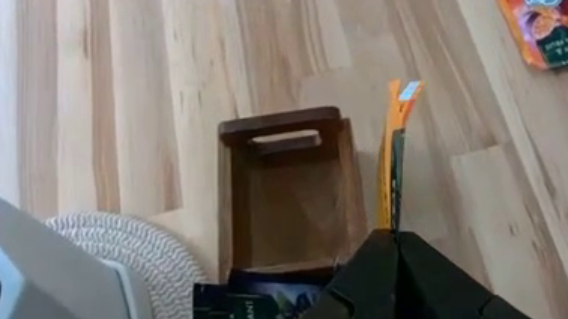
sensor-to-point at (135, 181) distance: 35 cm
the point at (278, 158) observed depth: 31 cm
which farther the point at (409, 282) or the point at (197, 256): the point at (197, 256)
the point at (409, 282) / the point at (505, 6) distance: 32 cm
